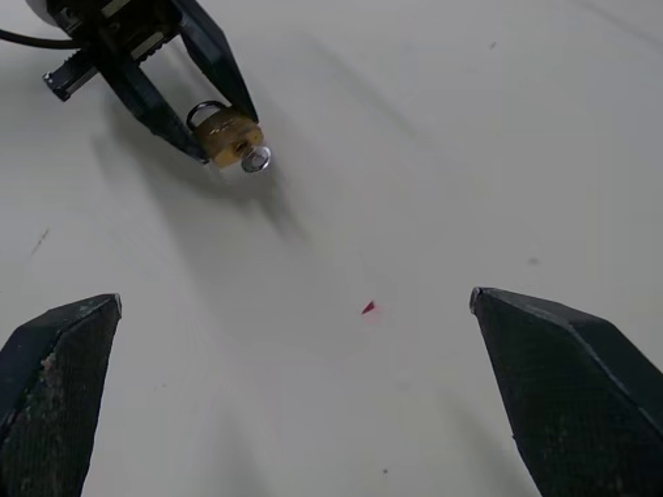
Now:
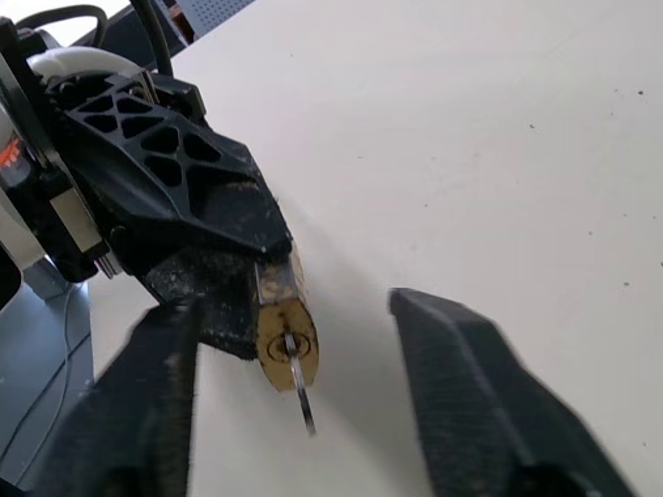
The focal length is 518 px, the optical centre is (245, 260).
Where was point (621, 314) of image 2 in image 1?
[431, 197]
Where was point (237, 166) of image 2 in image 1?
moved
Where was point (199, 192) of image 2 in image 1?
moved
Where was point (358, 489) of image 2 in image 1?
[199, 290]
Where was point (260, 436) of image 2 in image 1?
[118, 241]
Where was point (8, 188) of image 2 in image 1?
out of view
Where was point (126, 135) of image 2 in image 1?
out of view
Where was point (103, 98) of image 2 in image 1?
out of view
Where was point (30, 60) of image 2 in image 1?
out of view
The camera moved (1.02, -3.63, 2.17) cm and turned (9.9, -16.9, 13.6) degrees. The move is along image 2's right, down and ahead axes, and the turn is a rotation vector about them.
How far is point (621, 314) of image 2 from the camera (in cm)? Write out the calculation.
Same point in image 1: (431, 197)
Lens distortion: small
Corrected for the turn = (431, 197) rotated by (-9.9, 16.9, -13.6) degrees = (611, 215)
Shift in y = 215 - 314 = -99 px
Pixels from centre = 215 - 260 = -45 px
Depth = (focal length * move down - pixels from centre * move ahead) / shift = (518 * (-3.63) - (-45) * 2.17) / (-99) = (-1880.34 - (-97.65)) / (-99) = -1782.69 / (-99) = 18.0 cm
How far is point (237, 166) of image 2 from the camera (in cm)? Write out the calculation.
Same point in image 1: it moved, so can't triangulate
Estimated depth ≈ 10.6 cm
